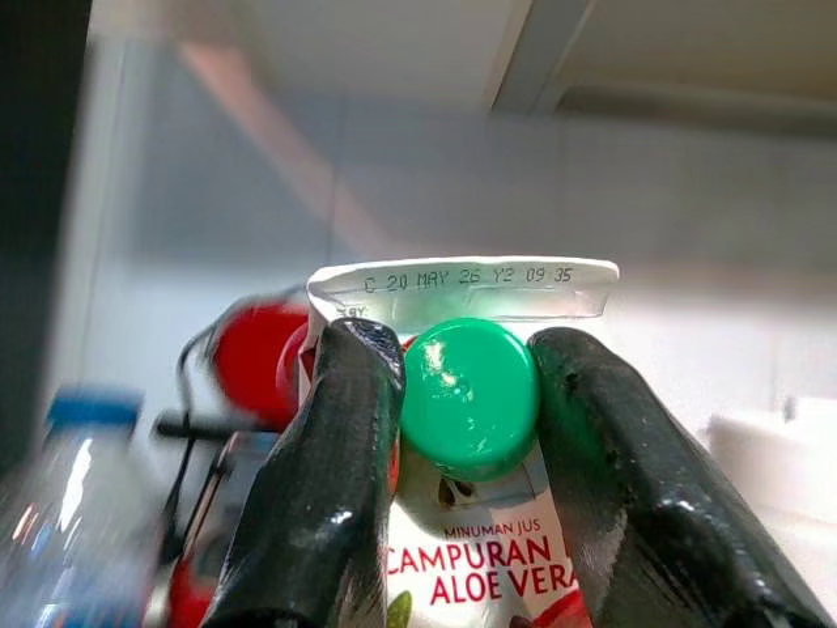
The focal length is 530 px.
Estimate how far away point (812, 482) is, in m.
0.41
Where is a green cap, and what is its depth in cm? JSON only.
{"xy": [468, 398], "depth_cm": 9.1}
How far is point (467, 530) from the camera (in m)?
0.10
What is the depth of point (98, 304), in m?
0.63
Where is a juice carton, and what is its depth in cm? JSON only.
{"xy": [474, 565], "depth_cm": 9.6}
